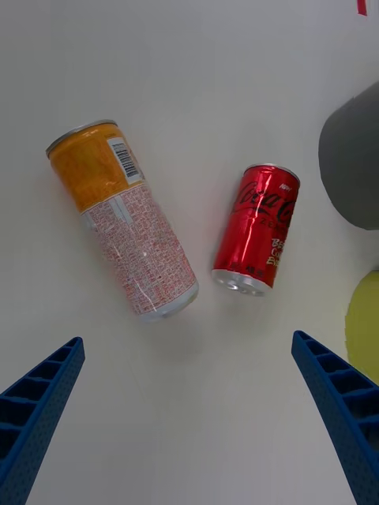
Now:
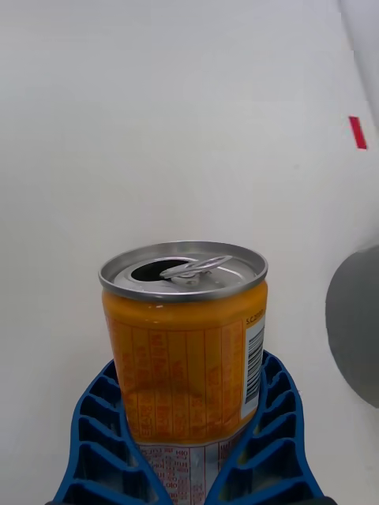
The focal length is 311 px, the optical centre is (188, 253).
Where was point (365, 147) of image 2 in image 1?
[366, 13]
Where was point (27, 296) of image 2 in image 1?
[95, 88]
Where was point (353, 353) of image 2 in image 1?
[338, 173]
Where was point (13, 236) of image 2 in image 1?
[80, 37]
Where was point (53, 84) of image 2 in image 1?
out of view
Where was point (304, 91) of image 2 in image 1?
out of view
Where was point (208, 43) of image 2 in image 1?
out of view
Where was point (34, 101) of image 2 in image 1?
out of view
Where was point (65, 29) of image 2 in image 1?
out of view
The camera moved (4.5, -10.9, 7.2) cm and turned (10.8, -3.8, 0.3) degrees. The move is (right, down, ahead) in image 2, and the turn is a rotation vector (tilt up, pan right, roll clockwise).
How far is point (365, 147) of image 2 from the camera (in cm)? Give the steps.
Same point in image 1: (366, 13)
Lens distortion: small
Without the rotation = (366, 13) rotated by (-10.8, 3.8, -0.3) degrees = (371, 88)
Disparity in y = 88 - 147 = -59 px
Pixels from centre = 88 - 253 = -165 px
Depth = (focal length * move down - pixels from centre * move ahead) / disparity = (311 * (-10.9) - (-165) * 7.2) / (-59) = (-3389.9 - (-1188)) / (-59) = -2201.9 / (-59) = 37.3 cm
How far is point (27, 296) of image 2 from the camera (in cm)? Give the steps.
Same point in image 1: (95, 88)
Lens distortion: small
Without the rotation = (95, 88) rotated by (-10.8, 3.8, -0.3) degrees = (123, 159)
Disparity in y = 159 - 296 = -137 px
Pixels from centre = 159 - 253 = -94 px
Depth = (focal length * move down - pixels from centre * move ahead) / disparity = (311 * (-10.9) - (-94) * 7.2) / (-137) = (-3389.9 - (-676.8)) / (-137) = -2713.1 / (-137) = 19.8 cm
